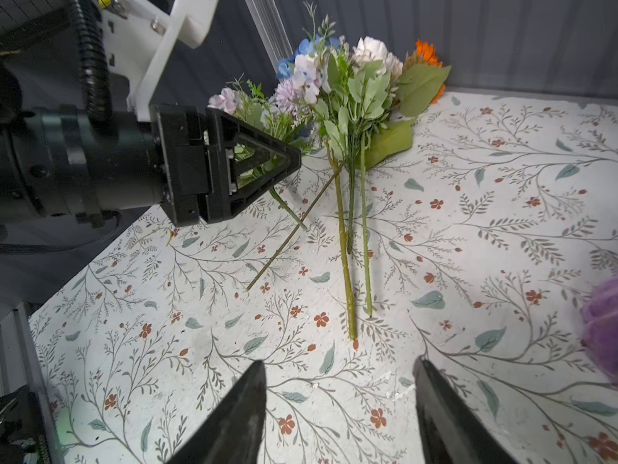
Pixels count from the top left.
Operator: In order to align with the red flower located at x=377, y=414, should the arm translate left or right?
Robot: Right
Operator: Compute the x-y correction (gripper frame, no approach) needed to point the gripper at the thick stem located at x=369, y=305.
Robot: Right 3 centimetres, down 10 centimetres
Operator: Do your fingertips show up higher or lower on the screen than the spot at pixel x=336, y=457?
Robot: Higher
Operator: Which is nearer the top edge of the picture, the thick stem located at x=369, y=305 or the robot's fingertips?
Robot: The thick stem located at x=369, y=305
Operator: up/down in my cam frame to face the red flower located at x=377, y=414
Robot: Down
